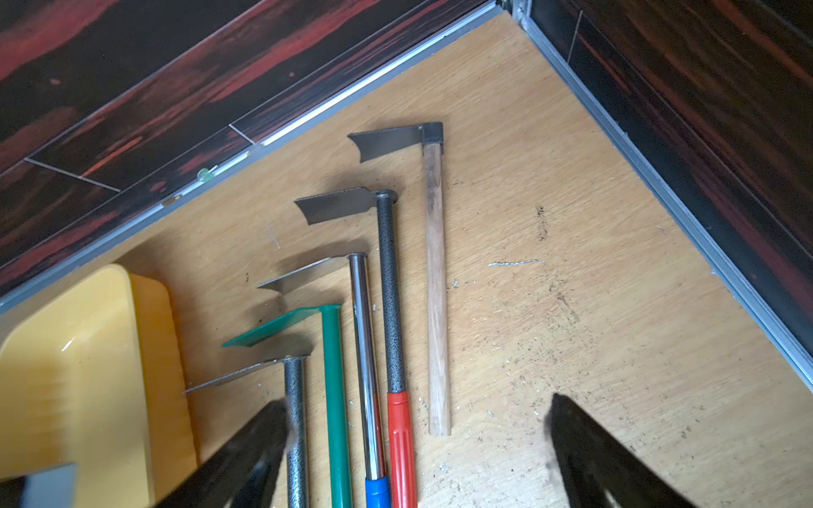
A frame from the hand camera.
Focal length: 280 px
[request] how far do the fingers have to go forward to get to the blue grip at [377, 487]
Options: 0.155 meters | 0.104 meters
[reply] 0.104 meters
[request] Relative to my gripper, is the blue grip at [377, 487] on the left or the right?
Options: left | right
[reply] left
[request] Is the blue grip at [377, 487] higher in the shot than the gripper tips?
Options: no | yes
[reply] no
